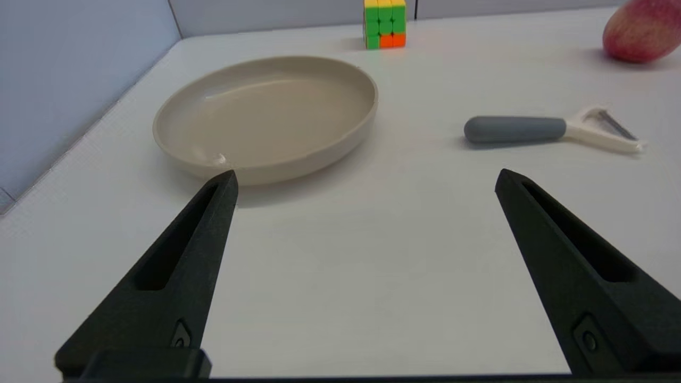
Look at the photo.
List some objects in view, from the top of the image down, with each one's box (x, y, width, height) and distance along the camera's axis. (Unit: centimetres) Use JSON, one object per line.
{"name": "rubik's cube", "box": [363, 0, 43, 49], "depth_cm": 46.8}
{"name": "red apple", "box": [603, 0, 78, 63], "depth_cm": 37.5}
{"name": "beige oval dish", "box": [153, 56, 225, 129], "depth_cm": 35.6}
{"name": "gray handled peeler", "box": [464, 106, 181, 47], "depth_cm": 29.4}

